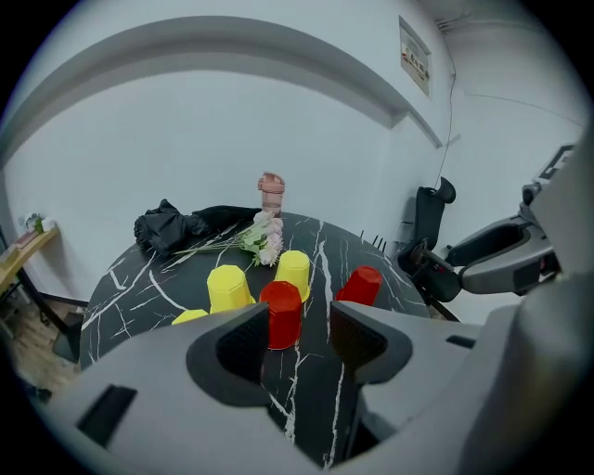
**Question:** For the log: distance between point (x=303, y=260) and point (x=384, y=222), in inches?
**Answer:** approx. 40 in

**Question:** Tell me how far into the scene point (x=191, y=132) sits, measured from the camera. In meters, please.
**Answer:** approx. 0.39 m

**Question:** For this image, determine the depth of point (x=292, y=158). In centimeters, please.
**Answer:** approx. 60 cm

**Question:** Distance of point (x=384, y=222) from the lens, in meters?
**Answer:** approx. 0.98 m

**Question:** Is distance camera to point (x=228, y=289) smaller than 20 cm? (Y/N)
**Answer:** Y

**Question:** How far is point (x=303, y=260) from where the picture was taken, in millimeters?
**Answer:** approx. 225 mm

